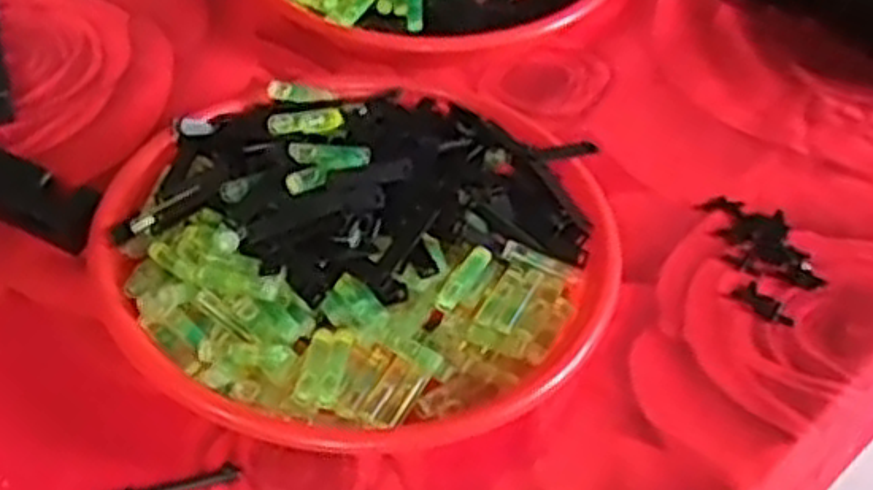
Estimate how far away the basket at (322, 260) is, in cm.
51.8
